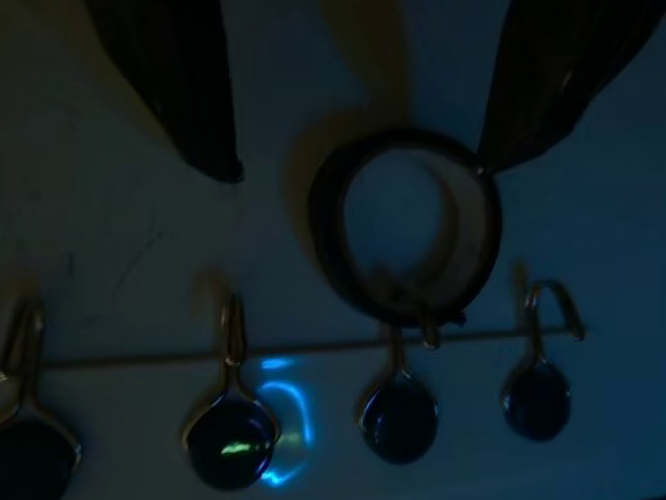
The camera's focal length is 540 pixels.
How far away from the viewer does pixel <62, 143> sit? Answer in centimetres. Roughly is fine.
Maybe 10 cm.
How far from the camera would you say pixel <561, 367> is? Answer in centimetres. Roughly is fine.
The camera is 14 cm from pixel <561, 367>.
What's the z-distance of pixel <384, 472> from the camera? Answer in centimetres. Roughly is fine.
I'd estimate 13 cm.
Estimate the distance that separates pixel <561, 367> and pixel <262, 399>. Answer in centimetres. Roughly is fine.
I'd say 8 cm.
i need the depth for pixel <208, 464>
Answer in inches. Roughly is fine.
I'd say 4 in.
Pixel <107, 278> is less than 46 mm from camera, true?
No
